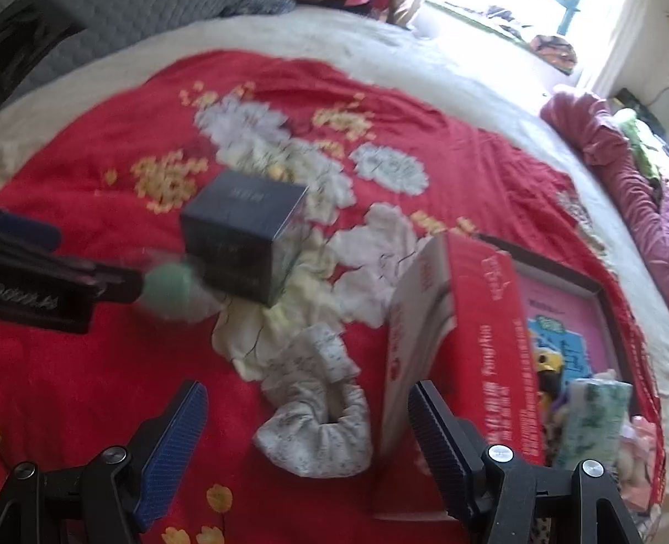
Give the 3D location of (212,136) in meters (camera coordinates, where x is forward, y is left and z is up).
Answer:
(0.392, 0.151, 0.175)

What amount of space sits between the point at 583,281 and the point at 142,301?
47.3 cm

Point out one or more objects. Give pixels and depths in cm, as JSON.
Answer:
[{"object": "tray", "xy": [572, 293], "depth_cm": 35.4}, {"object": "red tissue pack", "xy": [462, 359], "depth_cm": 16.3}, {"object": "white floral scrunchie", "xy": [318, 414], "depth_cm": 19.6}]

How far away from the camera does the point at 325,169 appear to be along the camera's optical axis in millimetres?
389

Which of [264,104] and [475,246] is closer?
[475,246]

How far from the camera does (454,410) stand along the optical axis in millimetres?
148

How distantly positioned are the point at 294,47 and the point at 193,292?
0.78 meters

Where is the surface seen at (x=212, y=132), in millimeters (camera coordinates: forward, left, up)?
(398, 155, 183)

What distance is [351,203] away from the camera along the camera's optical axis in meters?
0.35

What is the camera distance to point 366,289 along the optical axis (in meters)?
0.28

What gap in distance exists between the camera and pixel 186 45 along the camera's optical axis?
628 millimetres

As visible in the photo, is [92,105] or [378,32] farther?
[378,32]

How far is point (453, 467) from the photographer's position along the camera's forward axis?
0.255 ft

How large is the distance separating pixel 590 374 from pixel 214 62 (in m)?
0.74

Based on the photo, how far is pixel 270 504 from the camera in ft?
0.52

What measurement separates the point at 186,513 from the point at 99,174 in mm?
343

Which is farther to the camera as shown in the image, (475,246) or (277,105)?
(277,105)

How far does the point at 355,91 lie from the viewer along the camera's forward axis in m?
0.54
